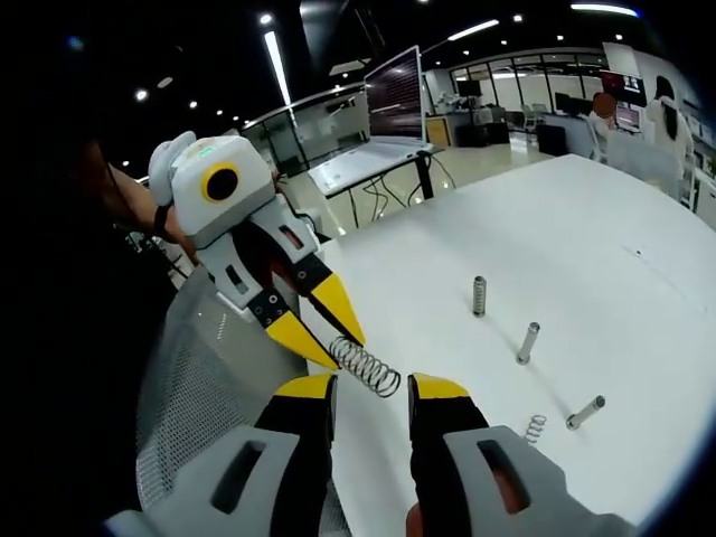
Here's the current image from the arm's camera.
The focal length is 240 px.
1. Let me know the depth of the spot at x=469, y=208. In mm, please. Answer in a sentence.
Looking through the camera, the spot at x=469, y=208 is about 495 mm away.
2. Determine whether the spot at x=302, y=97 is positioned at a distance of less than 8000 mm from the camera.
yep
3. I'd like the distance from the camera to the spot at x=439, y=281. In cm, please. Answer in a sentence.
The camera is separated from the spot at x=439, y=281 by 34.5 cm.
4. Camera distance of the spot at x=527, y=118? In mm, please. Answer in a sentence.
From the viewpoint of this photo, the spot at x=527, y=118 is 3327 mm away.
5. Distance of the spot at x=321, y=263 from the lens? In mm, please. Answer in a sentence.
The distance between the lens and the spot at x=321, y=263 is 157 mm.
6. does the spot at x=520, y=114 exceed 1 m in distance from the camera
yep
